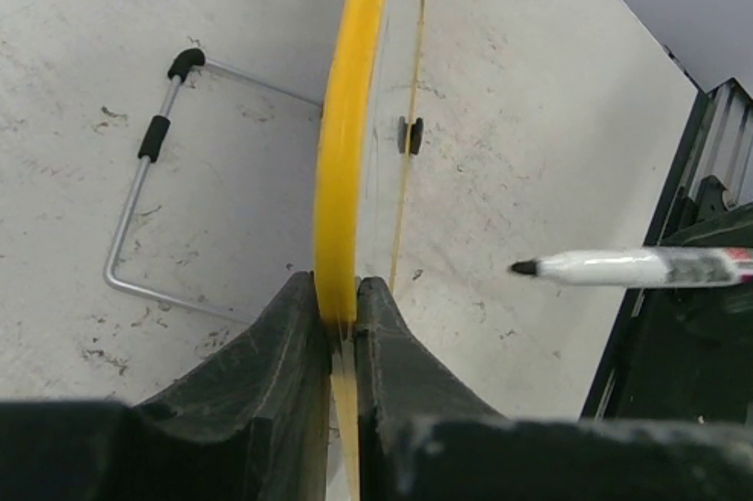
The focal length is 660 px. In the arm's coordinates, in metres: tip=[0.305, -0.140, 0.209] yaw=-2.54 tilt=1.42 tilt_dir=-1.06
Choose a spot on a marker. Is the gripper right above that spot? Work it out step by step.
Marker: pixel (656, 267)
Going straight down, the gripper lands at: (120, 429)
Gap right in the image ≈ 0.068 m
Gap up in the image ≈ 0.008 m
Image right, in the arm's axes = (cos(yaw), sin(yaw)) = (cos(-2.54), sin(-2.54)) = (-0.824, -0.566)
Image up, in the arm's axes = (-sin(yaw), cos(yaw)) = (0.566, -0.824)
Move = gap right · image right + gap up · image up = 0.068 · (-0.824, -0.566) + 0.008 · (0.566, -0.824) = (-0.052, -0.045) m
New position = tip + move = (0.305, -0.140) + (-0.052, -0.045) = (0.253, -0.185) m
Length of the move = √((-0.052)² + (-0.045)²) = 0.069 m
Lined up (within 0.02 m)? 0.069 ≥ 0.02, so no
